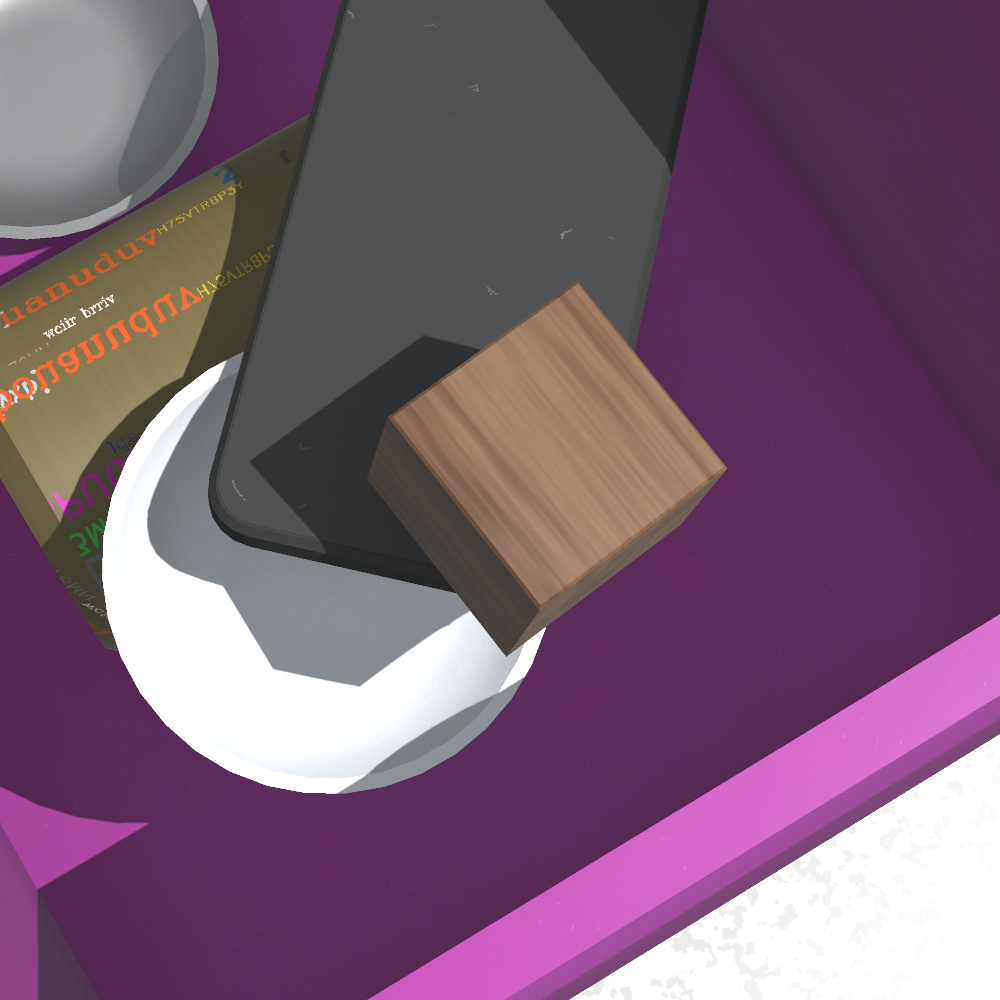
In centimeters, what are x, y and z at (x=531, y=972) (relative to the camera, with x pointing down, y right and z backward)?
(6.8, 0.5, -38.1)

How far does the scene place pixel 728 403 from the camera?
62.6 cm

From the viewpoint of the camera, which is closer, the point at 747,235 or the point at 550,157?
the point at 550,157

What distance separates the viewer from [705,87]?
2.115 ft

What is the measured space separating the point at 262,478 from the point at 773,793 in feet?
0.50

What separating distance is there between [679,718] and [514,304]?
0.13 m

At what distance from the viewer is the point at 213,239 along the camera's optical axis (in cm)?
54.9

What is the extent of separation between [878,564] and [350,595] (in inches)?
5.50

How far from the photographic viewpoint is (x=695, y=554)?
61.8 cm

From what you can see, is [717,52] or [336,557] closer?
[336,557]

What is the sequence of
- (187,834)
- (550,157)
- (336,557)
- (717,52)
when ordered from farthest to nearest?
1. (717,52)
2. (187,834)
3. (550,157)
4. (336,557)

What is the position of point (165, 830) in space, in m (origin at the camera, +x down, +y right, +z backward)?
(0.075, -0.076, -0.602)

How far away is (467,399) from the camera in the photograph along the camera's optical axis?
1.513 feet

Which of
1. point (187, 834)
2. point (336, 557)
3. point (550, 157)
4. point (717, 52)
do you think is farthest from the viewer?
point (717, 52)

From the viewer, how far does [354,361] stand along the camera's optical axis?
1.688 feet

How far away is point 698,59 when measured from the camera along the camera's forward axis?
64.6cm

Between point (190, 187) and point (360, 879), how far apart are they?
0.527 ft

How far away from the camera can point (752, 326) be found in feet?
2.07

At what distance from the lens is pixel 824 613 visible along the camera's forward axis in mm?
615

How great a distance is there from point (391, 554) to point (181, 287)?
0.08 metres

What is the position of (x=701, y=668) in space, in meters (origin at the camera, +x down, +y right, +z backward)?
(0.039, 0.047, -0.611)

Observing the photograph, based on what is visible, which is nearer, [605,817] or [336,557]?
[336,557]
